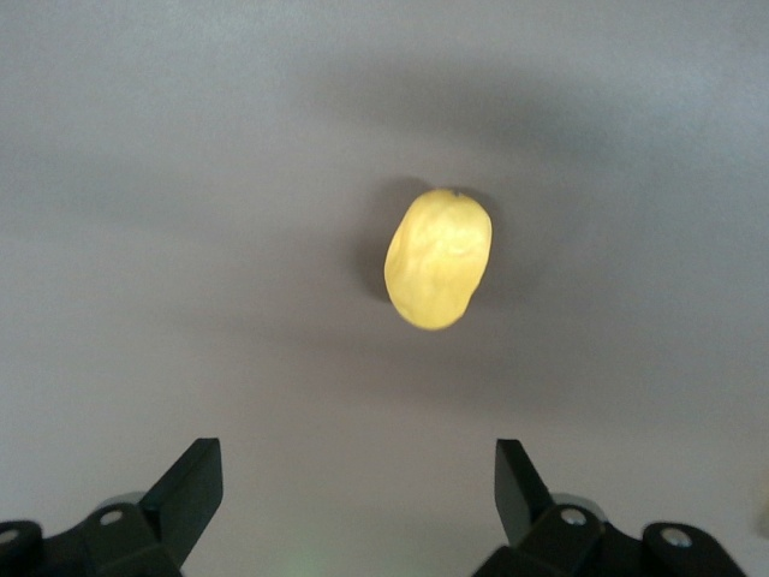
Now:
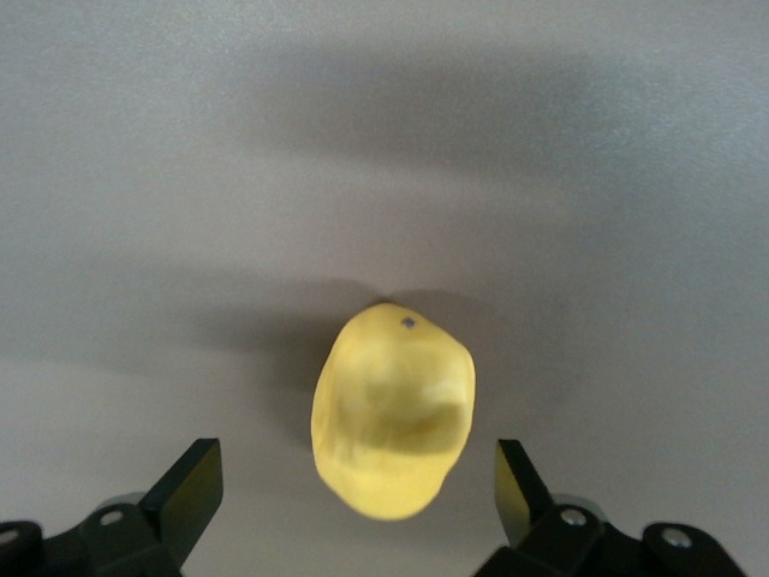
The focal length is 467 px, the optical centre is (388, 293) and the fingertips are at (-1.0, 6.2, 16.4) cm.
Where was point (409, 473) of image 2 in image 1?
[448, 288]
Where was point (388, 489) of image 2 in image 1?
[434, 300]
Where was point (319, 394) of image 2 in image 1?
[392, 247]
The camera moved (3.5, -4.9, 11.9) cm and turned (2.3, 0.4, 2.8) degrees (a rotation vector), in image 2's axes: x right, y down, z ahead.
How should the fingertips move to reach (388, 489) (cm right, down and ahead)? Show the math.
Match in image 1: (434, 300)
Lens distortion: small
Without the rotation = (434, 300) rotated by (-2.3, -0.4, -2.8) degrees = (432, 317)
Shift in y = 317 - 489 = -172 px
Pixels from centre = 317 - 293 = 24 px
Depth = (focal length * move down - pixels from centre * move ahead) / shift = (467 * (-4.9) - 24 * 11.9) / (-172) = (-2288.3 - 285.6) / (-172) = -2573.9 / (-172) = 15.0 cm
Right of the camera = (x - centre x) * depth / focal length = (388 - 388) * 15.0 / 467 = 0.0 cm
Down from the camera = (y - centre y) * depth / focal length = (489 - 293) * 15.0 / 467 = 6.3 cm
From the fingertips = (right, down, depth) - fingertips = (0.0, 6.3, 15.0) - (-1.0, 6.2, 16.4) = (1.0, 0.1, -1.4) cm
Is that point where the fingertips would close? yes
